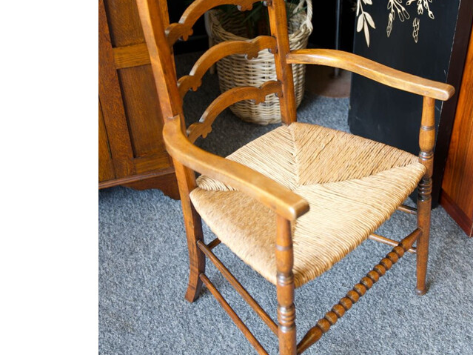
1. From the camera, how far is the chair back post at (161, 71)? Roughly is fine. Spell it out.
One hundred eighty-seven centimetres.
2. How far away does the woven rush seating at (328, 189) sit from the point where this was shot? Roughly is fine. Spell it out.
Two hundred two centimetres.
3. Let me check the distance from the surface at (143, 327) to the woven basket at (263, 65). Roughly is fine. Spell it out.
One hundred one centimetres.
